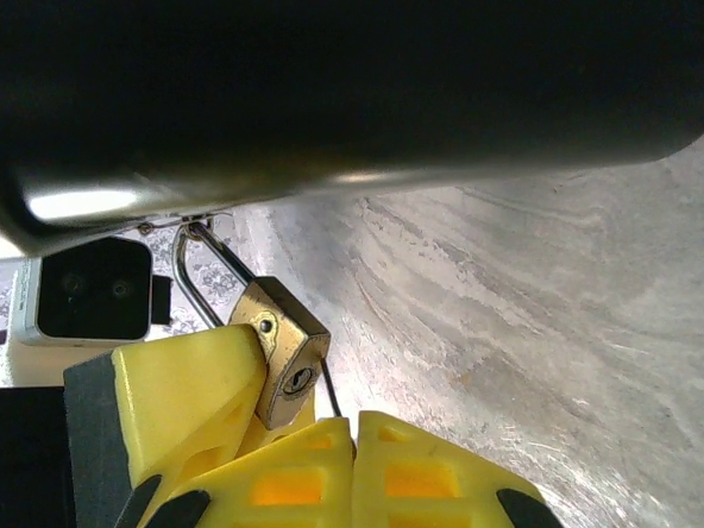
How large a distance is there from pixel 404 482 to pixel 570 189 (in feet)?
0.177

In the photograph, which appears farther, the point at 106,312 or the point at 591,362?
the point at 106,312

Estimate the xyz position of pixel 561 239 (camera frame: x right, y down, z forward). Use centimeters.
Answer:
(3.6, -0.4, 7.9)

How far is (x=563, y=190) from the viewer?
0.253 feet

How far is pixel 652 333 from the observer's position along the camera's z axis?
6.6cm

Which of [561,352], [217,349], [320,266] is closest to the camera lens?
[561,352]

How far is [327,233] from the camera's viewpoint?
21.6 cm

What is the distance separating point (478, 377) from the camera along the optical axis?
0.364 ft

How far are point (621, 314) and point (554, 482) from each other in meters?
0.040

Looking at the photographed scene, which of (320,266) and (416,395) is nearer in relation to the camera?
(416,395)

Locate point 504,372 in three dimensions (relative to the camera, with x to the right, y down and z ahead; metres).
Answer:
(0.033, 0.024, 0.101)

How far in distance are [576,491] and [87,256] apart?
15.7cm

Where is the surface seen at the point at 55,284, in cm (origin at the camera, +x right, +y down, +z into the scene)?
(-9.8, 0.7, 15.2)

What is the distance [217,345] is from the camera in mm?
110

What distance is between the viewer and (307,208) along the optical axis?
0.798 ft

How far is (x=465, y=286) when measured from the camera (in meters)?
0.110

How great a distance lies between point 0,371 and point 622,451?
2.244 feet

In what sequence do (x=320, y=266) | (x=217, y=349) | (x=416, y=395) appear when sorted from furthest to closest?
(x=320, y=266) > (x=416, y=395) > (x=217, y=349)

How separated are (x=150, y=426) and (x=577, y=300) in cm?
8.7

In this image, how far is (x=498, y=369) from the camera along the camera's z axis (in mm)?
102

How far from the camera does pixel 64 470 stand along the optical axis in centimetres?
12.6

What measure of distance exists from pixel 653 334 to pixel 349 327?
148mm
